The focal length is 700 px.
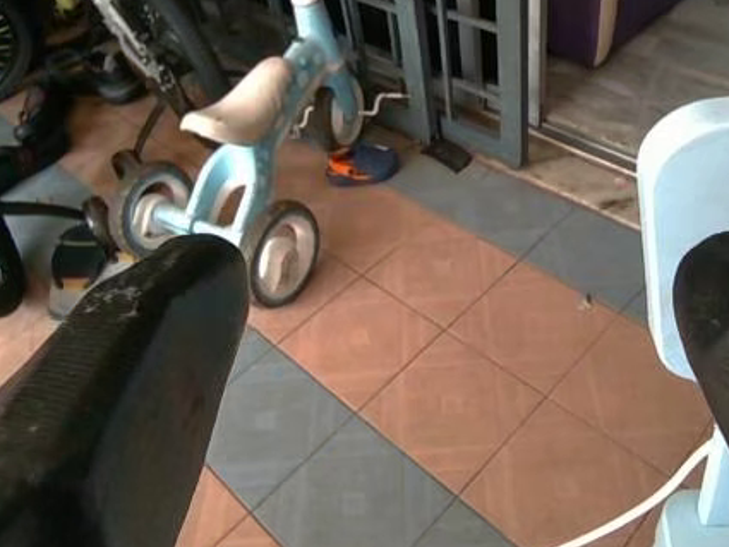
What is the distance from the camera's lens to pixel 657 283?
35.7cm

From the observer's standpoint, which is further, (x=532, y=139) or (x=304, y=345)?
(x=532, y=139)

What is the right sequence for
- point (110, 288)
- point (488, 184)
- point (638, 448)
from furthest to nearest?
1. point (488, 184)
2. point (638, 448)
3. point (110, 288)

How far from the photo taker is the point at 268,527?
91.7 cm

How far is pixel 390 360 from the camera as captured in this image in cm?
103.6

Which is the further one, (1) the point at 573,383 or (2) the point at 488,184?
(2) the point at 488,184

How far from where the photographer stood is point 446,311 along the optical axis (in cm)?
107.3

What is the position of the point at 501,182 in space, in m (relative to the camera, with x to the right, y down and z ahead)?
(0.249, -0.165, 1.233)

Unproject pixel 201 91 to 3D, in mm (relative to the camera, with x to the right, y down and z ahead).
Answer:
(-323, -362, 1390)

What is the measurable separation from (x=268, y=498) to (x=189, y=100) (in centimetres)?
81.4

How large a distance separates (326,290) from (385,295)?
3.93 inches

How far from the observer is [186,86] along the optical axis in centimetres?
137.9

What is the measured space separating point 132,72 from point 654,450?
4.389 feet

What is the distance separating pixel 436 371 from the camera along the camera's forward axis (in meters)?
1.011

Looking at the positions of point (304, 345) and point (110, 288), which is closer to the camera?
point (110, 288)

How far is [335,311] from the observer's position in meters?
1.115

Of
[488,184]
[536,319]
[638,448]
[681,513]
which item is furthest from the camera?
[488,184]

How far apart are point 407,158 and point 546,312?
448 mm

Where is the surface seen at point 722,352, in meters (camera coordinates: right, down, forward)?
(0.045, 0.010, 0.083)

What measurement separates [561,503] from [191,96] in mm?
1034

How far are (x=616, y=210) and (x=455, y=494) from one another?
1.806 ft

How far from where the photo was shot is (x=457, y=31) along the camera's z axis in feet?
3.927

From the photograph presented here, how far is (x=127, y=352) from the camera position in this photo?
0.068 meters
